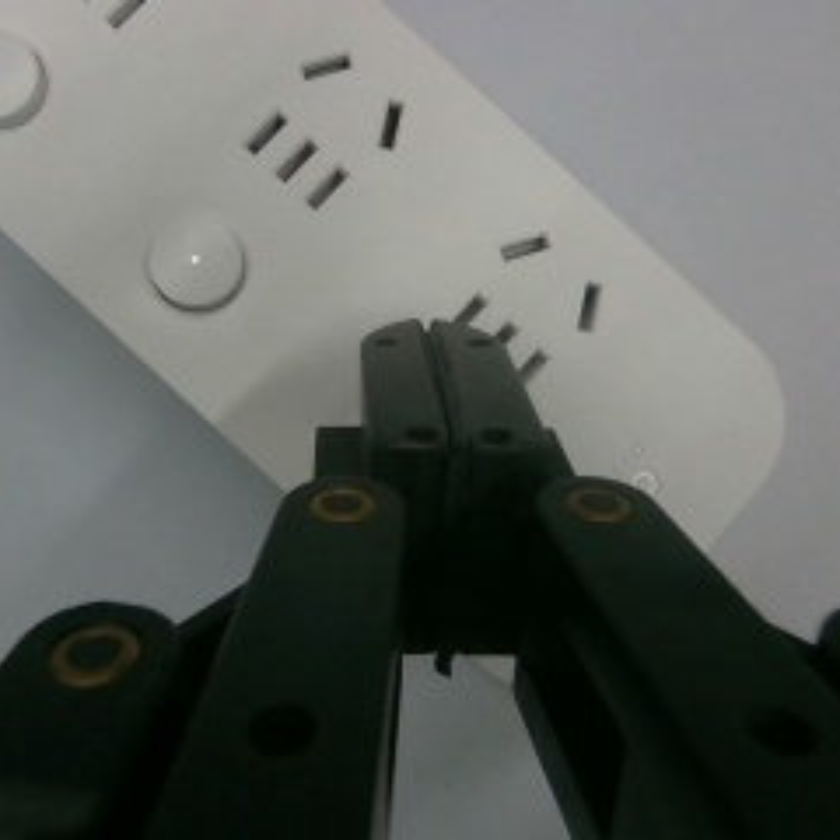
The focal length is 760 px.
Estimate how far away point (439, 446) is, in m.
0.080
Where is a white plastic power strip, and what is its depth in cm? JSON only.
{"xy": [236, 159], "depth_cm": 11.7}
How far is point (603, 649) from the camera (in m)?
0.062
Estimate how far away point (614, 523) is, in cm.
7.3
